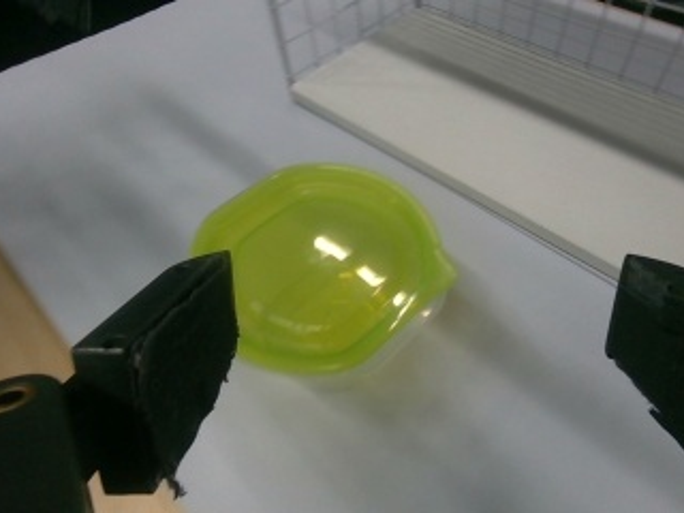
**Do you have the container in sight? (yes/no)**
yes

